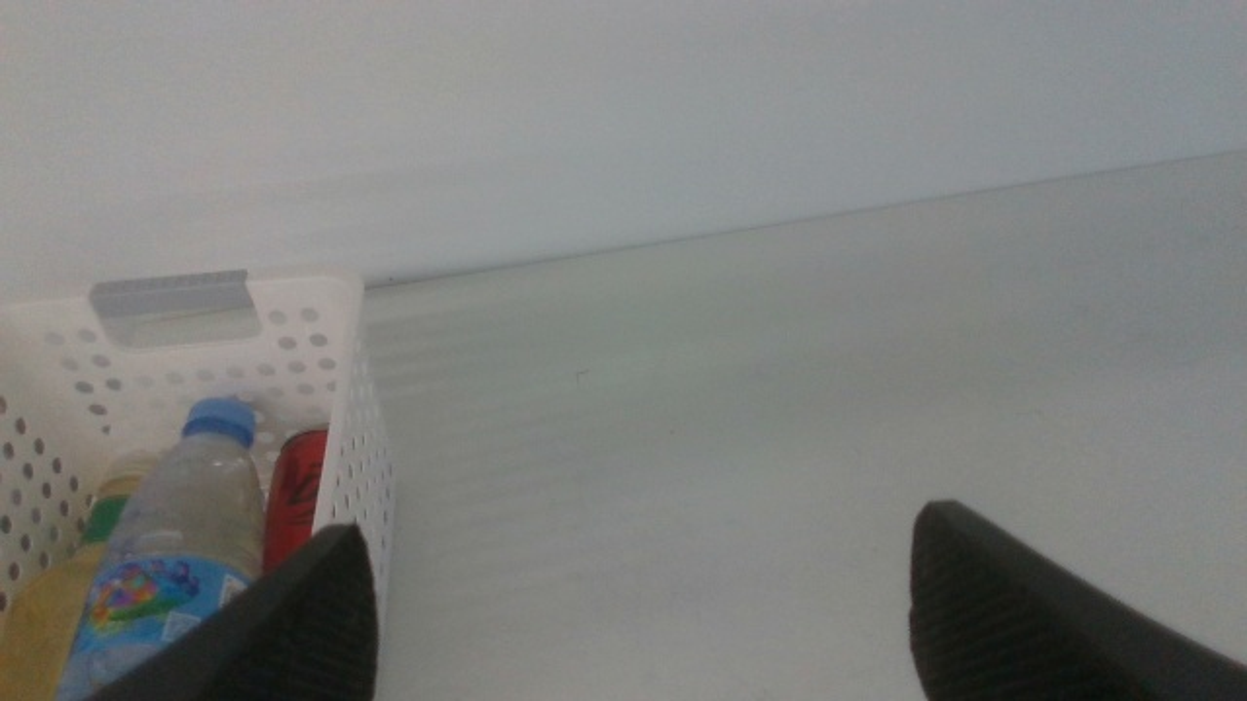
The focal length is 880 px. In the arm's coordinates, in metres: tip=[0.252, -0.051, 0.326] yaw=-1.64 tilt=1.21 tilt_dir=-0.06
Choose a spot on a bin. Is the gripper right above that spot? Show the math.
Bin: at (361, 421)
Spot straight below the gripper: below the picture
Gap right in the picture ≈ -0.126 m
Gap up in the picture ≈ 0.201 m
Picture right, in the arm's axes = (cos(yaw), sin(yaw)) = (cos(-1.64), sin(-1.64)) = (-0.069, -0.998)
Picture up, in the arm's axes = (-sin(yaw), cos(yaw)) = (0.998, -0.069)
Move = gap right × picture right + gap up × picture up = -0.126 × (-0.069, -0.998) + 0.201 × (0.998, -0.069) = (0.209, 0.112) m
Goal = tip + move = (0.252, -0.051) + (0.209, 0.112) = (0.461, 0.061) m
Length of the move = √(0.209² + 0.112²) = 0.237 m
Lined up (within 0.02 m)? 0.237 ≥ 0.02, so no
